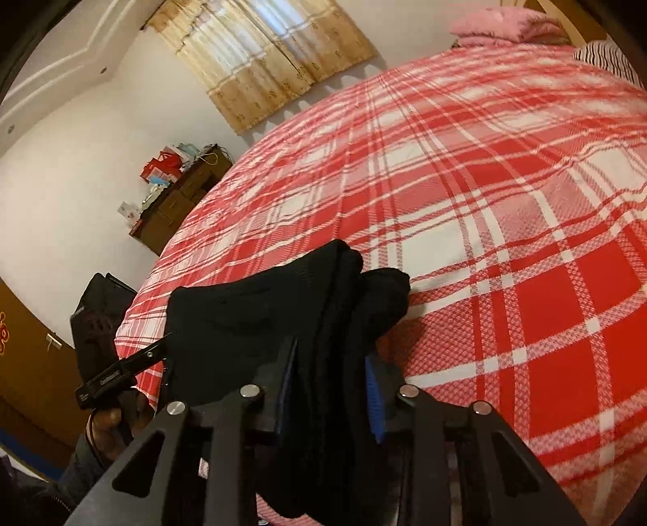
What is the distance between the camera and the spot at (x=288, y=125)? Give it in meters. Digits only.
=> 1.006
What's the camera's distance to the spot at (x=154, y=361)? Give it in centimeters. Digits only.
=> 20.2
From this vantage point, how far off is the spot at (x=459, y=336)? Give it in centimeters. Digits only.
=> 10.4
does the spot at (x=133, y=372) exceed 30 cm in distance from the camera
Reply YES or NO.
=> NO
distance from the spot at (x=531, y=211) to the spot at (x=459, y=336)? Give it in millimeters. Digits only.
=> 91
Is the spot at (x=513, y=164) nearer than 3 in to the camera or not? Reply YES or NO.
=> NO
